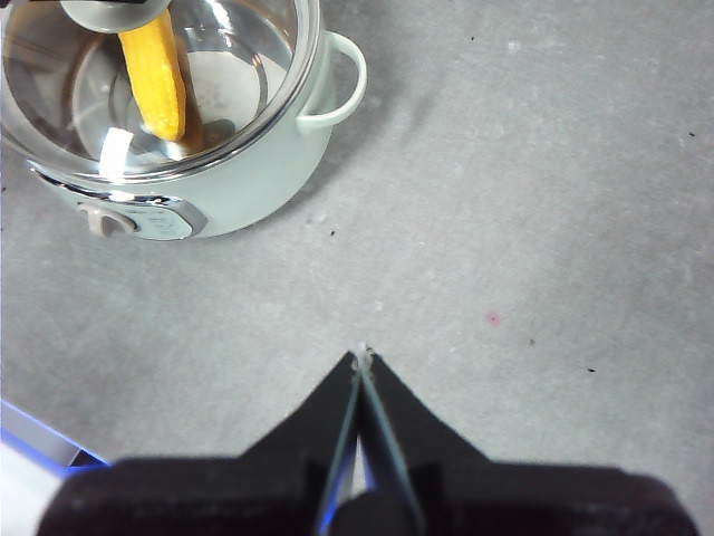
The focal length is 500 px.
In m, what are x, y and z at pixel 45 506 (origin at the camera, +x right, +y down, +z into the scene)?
(-0.254, 0.190, 0.397)

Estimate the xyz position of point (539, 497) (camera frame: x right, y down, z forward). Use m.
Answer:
(0.019, 0.025, 0.054)

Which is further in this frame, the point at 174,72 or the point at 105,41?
the point at 105,41

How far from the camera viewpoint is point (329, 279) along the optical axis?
44.2cm

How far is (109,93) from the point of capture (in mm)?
406

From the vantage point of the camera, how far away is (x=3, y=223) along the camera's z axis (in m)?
0.450

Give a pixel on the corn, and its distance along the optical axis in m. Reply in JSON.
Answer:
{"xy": [156, 69], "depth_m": 0.351}

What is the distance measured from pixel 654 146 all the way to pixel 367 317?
1.018ft

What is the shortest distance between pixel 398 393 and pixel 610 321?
0.388 metres

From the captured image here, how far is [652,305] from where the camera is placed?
43.7cm

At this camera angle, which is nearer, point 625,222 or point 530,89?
point 625,222

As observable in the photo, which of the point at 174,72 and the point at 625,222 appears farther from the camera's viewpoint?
the point at 625,222

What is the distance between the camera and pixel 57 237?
0.448 metres

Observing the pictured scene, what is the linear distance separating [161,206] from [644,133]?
1.402 feet

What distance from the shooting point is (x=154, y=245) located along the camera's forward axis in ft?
1.468

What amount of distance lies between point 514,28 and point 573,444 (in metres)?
0.390

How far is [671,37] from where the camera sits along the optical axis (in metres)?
0.495

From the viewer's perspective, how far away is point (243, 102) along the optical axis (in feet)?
1.465
